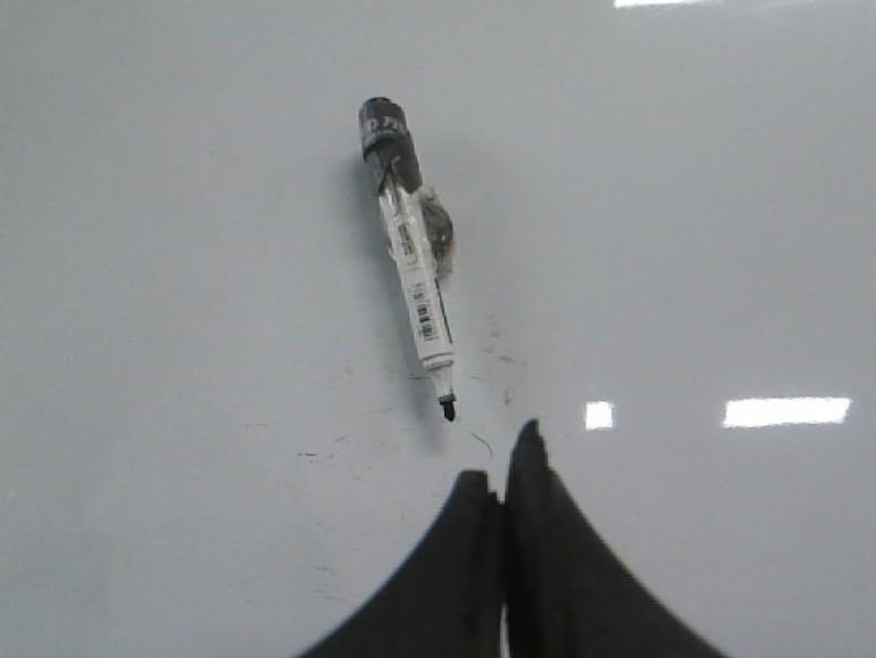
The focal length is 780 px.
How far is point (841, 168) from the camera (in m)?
0.346
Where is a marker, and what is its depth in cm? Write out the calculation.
Location: (419, 227)
Opposite edges: (382, 97), (453, 356)
Span in the image = √((453 - 382)² + (356 - 97)²) = 269 px
Real span ≈ 11.4 cm
Depth = focal length × real span / span in the image = 780 × 11.4 / 269 = 33.1 cm
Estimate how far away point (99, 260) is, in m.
0.351
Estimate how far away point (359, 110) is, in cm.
33.6
